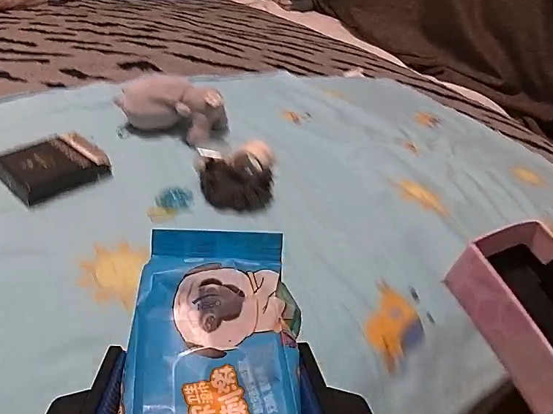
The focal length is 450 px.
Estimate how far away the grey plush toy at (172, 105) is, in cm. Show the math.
True span ≈ 6.0 cm
Edges: (165, 129), (181, 77)
Span in the image = sqrt((181 - 165)^2 + (129 - 77)^2) = 54 px
Depth = focal length * true span / span in the image = 450 * 6.0 / 54 = 50.0 cm
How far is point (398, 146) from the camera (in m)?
0.517
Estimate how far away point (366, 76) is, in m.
0.852
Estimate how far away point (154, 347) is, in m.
0.109
